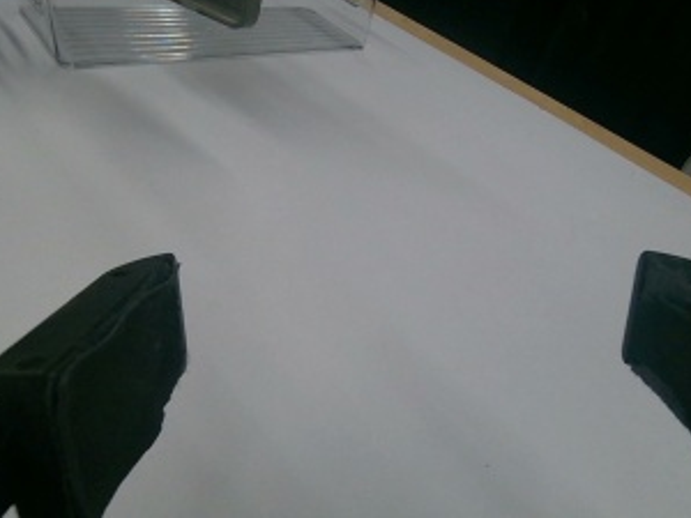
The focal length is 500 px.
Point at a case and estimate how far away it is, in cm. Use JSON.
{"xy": [104, 24], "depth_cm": 32.2}
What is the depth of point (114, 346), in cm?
6.8
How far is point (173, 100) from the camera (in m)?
0.306
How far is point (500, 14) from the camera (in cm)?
146.2
